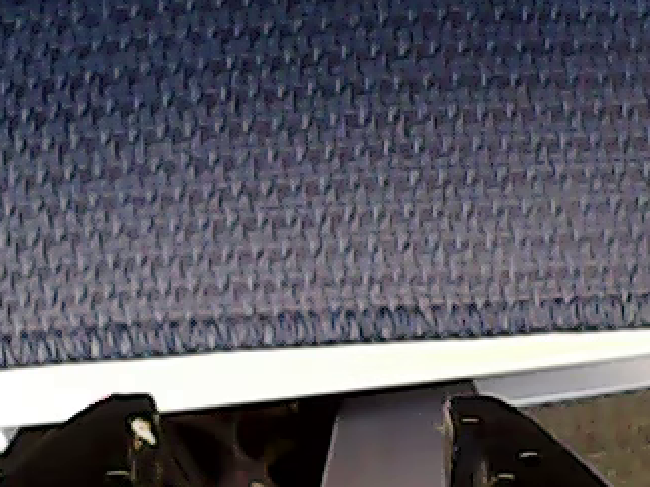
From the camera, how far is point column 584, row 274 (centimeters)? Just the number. 31.0
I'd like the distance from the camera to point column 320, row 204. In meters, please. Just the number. 0.307
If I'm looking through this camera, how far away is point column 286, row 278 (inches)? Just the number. 12.2
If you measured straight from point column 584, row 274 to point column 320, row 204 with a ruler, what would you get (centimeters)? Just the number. 6.4
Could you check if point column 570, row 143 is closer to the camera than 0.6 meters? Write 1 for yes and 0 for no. 1
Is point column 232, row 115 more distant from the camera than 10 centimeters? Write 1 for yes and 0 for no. 1
